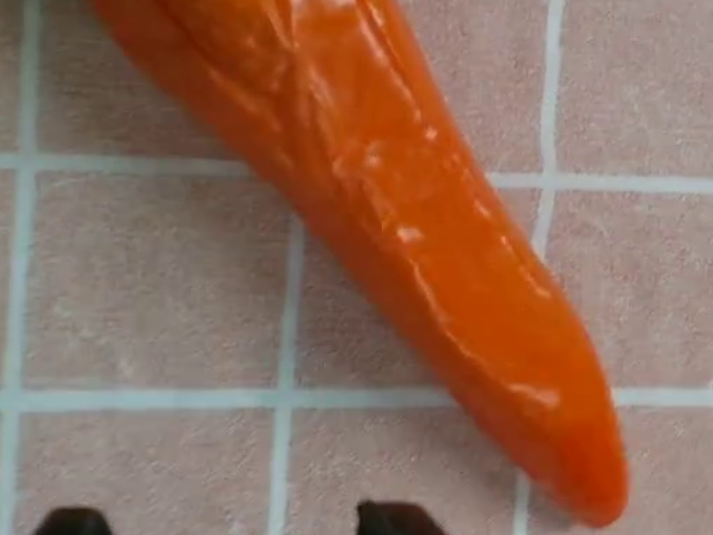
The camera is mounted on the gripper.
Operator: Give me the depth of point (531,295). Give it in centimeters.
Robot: Its depth is about 21.1 cm.
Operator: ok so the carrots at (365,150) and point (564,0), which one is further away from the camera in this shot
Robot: I'd go with point (564,0).
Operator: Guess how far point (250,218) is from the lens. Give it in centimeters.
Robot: It's roughly 21.8 cm from the lens.
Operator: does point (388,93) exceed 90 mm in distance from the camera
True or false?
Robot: true
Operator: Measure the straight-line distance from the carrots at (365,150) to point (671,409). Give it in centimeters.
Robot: Estimated: 9.6 cm.
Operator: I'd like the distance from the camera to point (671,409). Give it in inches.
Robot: Point (671,409) sits about 10.0 in away.
